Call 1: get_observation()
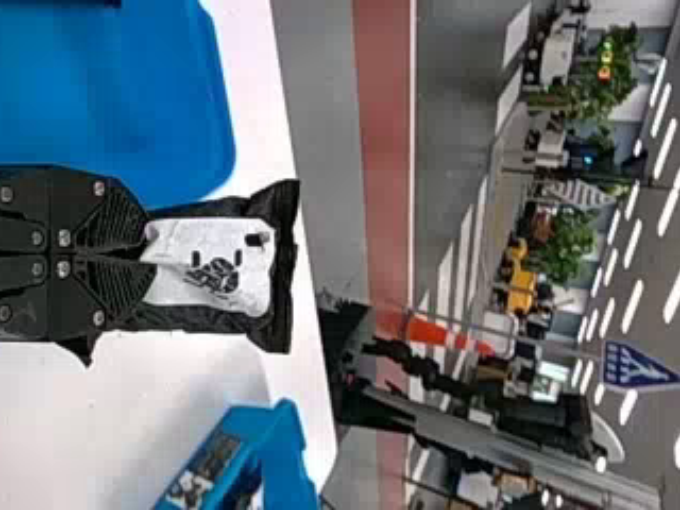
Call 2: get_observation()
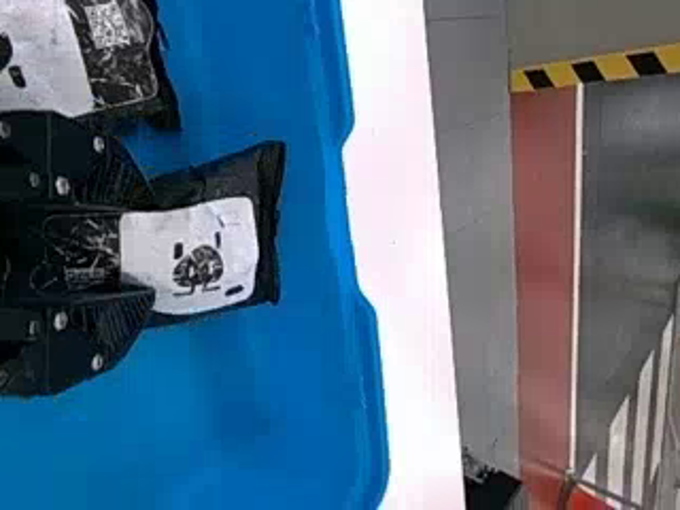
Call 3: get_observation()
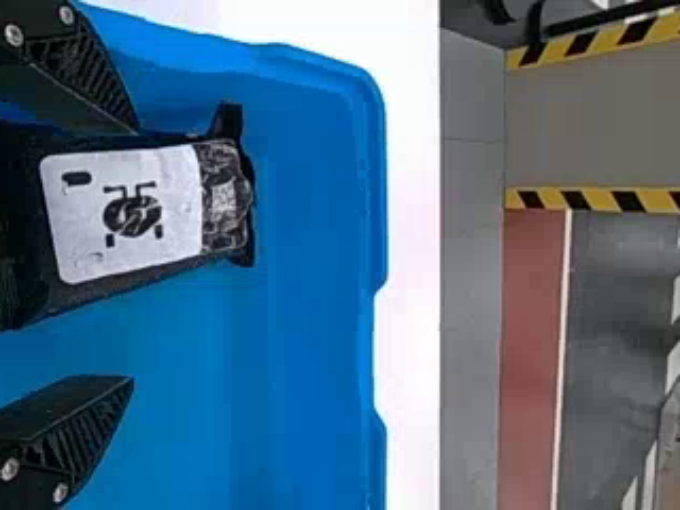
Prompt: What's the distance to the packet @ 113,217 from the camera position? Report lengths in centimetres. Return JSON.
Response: {"estimate_cm": 19}

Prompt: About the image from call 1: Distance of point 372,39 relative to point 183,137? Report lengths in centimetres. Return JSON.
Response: {"estimate_cm": 252}

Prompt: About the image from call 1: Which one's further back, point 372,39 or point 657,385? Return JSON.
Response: {"estimate": "point 657,385"}

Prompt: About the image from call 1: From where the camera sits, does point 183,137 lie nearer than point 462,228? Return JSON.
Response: {"estimate": true}

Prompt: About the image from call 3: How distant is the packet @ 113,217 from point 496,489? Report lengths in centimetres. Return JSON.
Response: {"estimate_cm": 296}

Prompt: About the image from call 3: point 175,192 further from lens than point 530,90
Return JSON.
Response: {"estimate": false}

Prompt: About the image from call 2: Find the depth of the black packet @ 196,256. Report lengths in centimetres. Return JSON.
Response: {"estimate_cm": 19}

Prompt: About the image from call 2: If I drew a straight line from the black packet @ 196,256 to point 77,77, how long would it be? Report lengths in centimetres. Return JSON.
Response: {"estimate_cm": 8}

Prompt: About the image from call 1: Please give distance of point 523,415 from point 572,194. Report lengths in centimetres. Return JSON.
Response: {"estimate_cm": 1047}

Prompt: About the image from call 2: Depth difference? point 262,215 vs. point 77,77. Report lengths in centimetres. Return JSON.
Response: {"estimate_cm": 6}

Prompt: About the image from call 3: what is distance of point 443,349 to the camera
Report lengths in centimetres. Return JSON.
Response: {"estimate_cm": 199}

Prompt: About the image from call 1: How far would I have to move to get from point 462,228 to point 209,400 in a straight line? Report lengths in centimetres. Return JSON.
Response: {"estimate_cm": 568}

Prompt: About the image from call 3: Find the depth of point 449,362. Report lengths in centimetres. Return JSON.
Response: {"estimate_cm": 204}

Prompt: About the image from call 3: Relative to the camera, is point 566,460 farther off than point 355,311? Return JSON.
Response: {"estimate": true}

